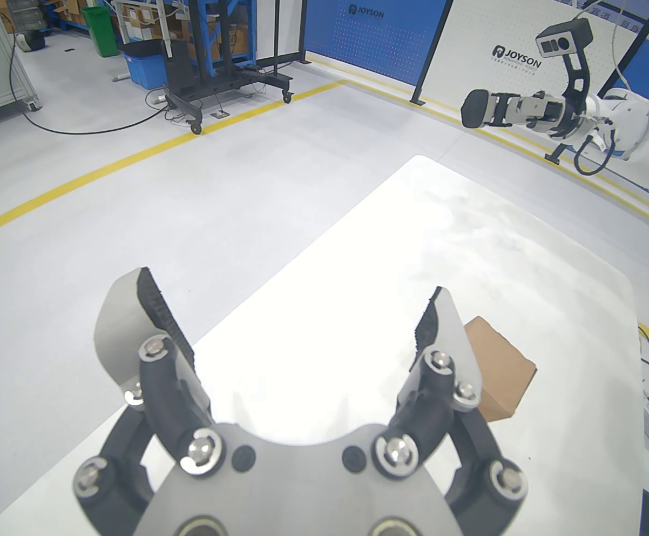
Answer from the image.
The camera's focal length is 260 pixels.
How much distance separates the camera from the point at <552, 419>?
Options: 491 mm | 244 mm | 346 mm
346 mm
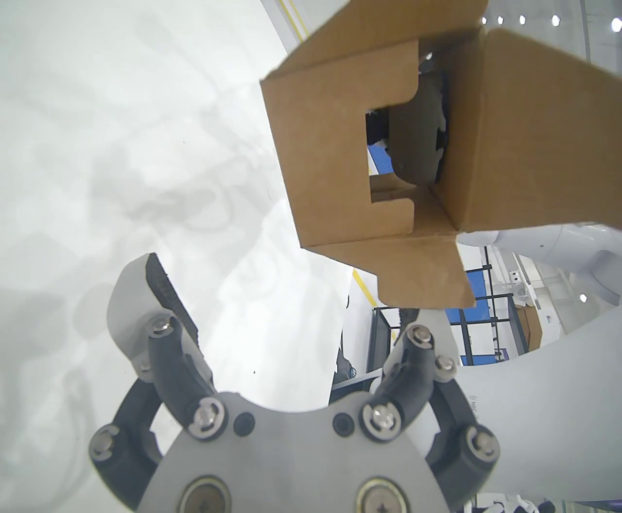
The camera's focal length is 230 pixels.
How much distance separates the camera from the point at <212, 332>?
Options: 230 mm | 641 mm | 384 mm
230 mm
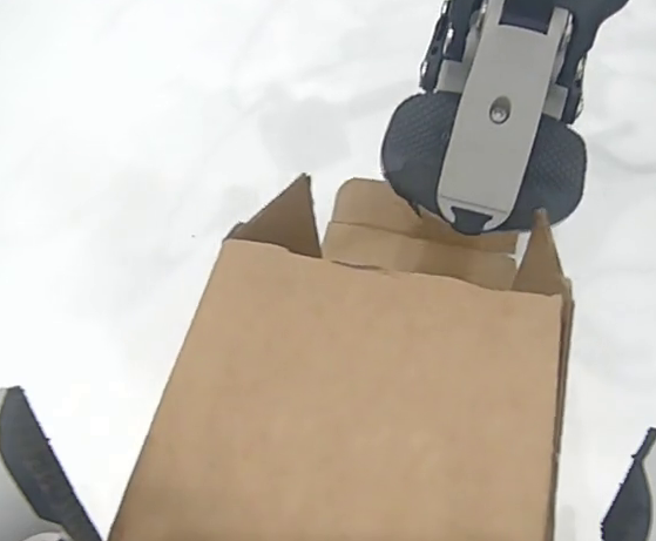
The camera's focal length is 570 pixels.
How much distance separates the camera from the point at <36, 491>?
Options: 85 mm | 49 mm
85 mm
